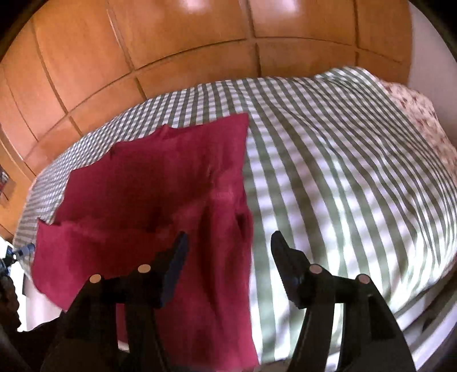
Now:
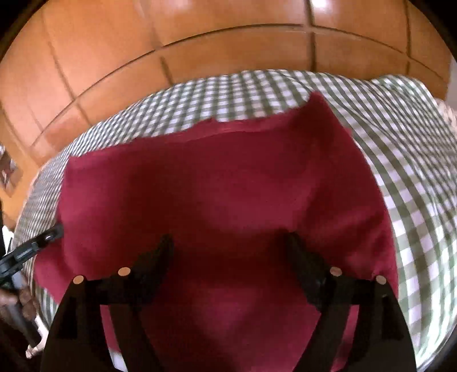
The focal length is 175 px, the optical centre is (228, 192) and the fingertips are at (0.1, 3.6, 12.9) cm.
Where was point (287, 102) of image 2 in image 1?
[222, 107]
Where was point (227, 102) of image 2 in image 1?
[181, 111]
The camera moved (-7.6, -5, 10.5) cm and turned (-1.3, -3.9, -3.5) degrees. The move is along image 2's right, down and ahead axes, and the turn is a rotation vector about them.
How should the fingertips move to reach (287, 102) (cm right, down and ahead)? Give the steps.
Same point in image 1: (222, 107)
Lens distortion: too large to triangulate
Estimated depth ≈ 24.9 cm
Right of the camera ≈ 9.8 cm
Down from the camera ≈ -14.8 cm
From the fingertips = (right, down, depth) - fingertips = (9.8, -14.8, 24.9) - (0.1, 3.6, 12.9) = (9.7, -18.4, 12.0) cm
Between the fingers? no
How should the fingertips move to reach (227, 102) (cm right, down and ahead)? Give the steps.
Same point in image 1: (181, 111)
Lens distortion: too large to triangulate
Estimated depth ≈ 28.5 cm
Right of the camera ≈ -0.1 cm
Down from the camera ≈ -16.1 cm
From the fingertips = (right, down, depth) - fingertips = (-0.1, -16.1, 28.5) - (0.1, 3.6, 12.9) = (-0.2, -19.7, 15.6) cm
Between the fingers? no
